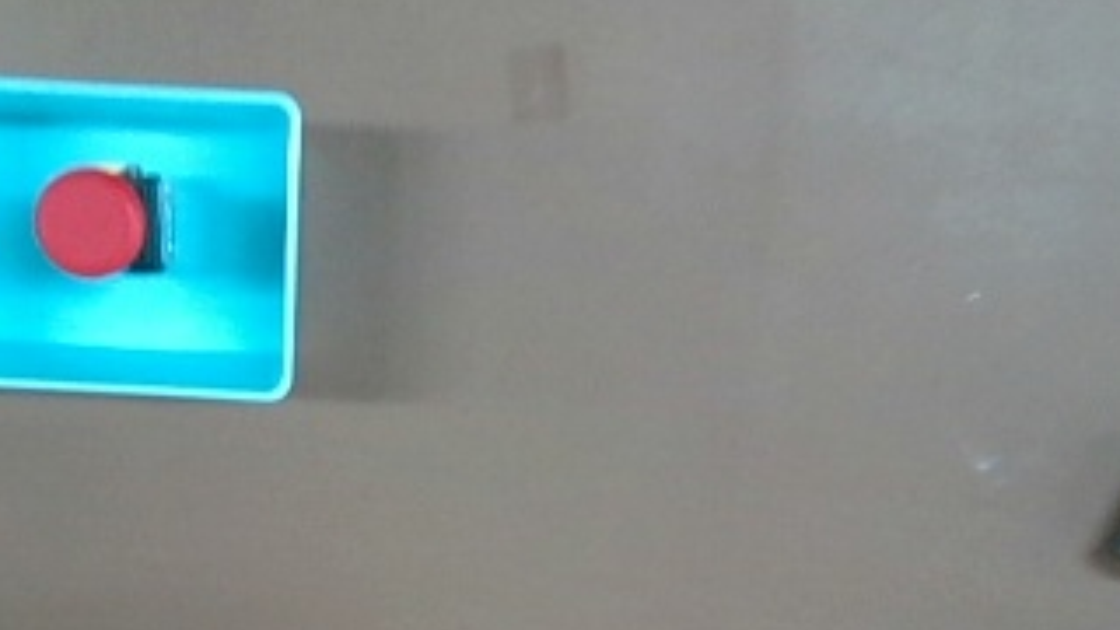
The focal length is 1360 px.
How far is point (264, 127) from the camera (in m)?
0.52
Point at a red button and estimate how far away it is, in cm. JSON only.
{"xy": [85, 211], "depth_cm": 47.5}
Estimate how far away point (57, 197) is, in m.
0.47
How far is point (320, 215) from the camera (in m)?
0.55
